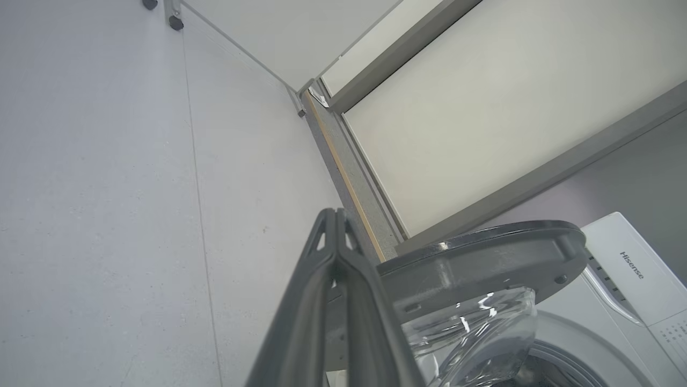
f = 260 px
- From where the camera stands, is point column 481, row 51 or point column 139, row 277 closer?
- point column 139, row 277
- distance from camera to point column 349, row 171?
- approximately 1.65 metres
- For the log: distance between point column 272, row 246 and point column 56, row 346?
- approximately 0.60 metres
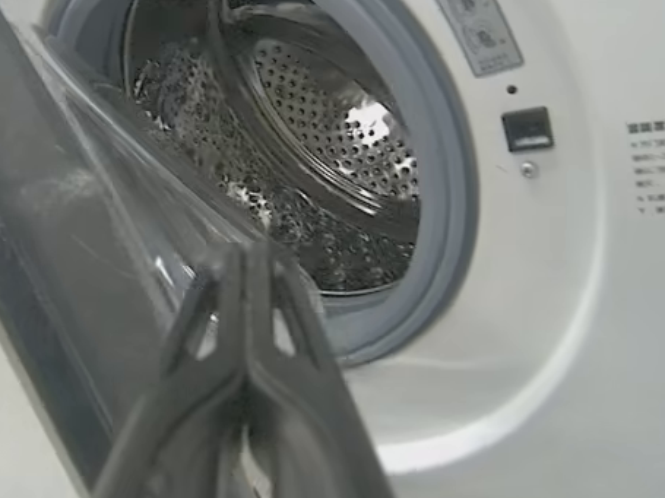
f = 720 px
- From where the camera stands, is point column 389, row 27 or point column 537, row 362 closer?
- point column 389, row 27
- distance from camera to point column 415, row 354?
- approximately 0.50 metres
- For the log: distance between point column 537, row 362 and point column 415, row 354?
- approximately 0.08 metres
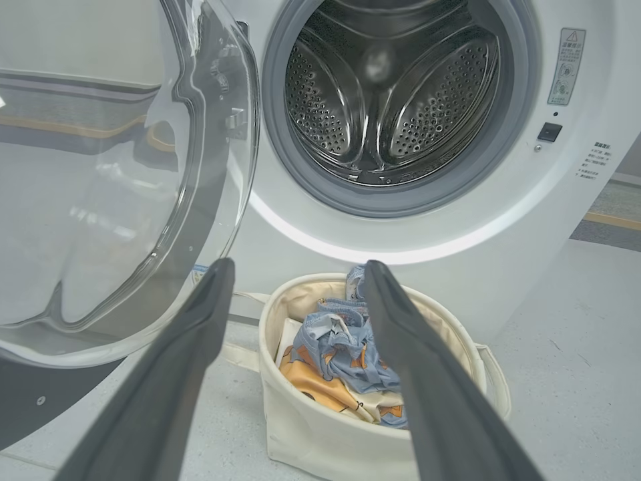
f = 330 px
- From where the camera stands, is point column 452, row 203 or point column 635, row 432 closer?
- point column 452, row 203
- distance from camera to point column 617, row 230?
- approximately 1.14 metres
- For the log: distance between point column 572, row 277 and point column 308, row 177?
- approximately 0.92 metres
